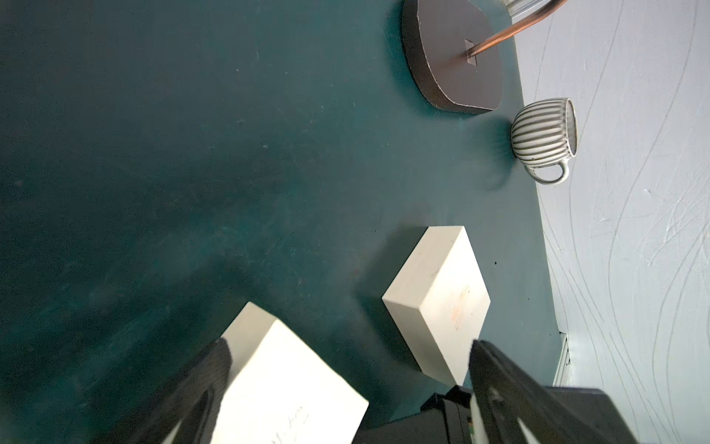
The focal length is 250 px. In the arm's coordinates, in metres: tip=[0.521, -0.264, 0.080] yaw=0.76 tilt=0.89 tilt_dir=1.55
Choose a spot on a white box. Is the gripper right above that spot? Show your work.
White box: at (284, 384)
Spot straight below the gripper: (280, 321)
Error right in the picture ≈ -0.014 m
Error up in the picture ≈ -0.014 m
Picture right, in the arm's axes = (cos(yaw), sin(yaw)) = (cos(0.76), sin(0.76)) = (0.725, 0.689)
Picture up, in the arm's axes = (-sin(yaw), cos(yaw)) = (-0.689, 0.725)
Move = error right × picture right + error up × picture up = -0.014 × (0.725, 0.689) + (-0.014) × (-0.689, 0.725) = (-0.001, -0.020) m
Target = tip + move = (0.521, -0.264) + (-0.001, -0.020) = (0.520, -0.284) m
Distance to move = √((-0.001)² + (-0.020)²) = 0.02002 m
Lined up (within 0.02 m)? 0.02002 ≥ 0.02, so no
